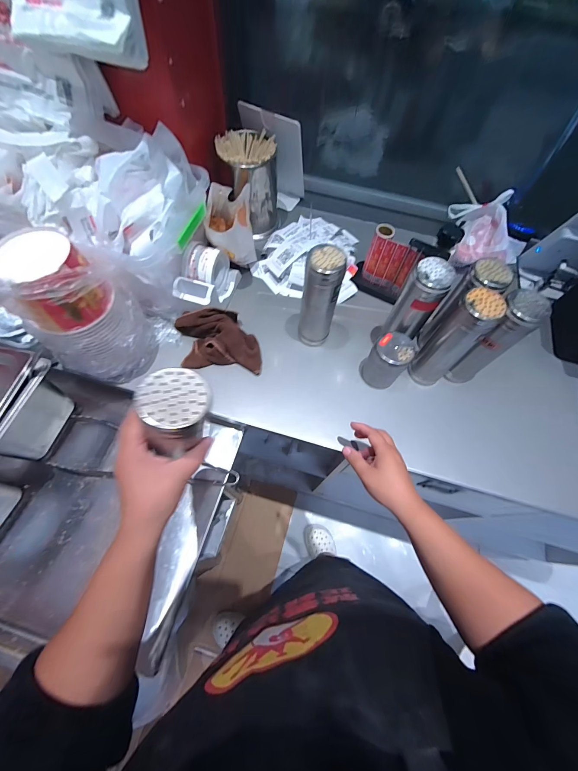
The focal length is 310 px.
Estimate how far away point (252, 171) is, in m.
0.643
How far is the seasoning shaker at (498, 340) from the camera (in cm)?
52.6
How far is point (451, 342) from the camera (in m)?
0.495
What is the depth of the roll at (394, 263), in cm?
64.0
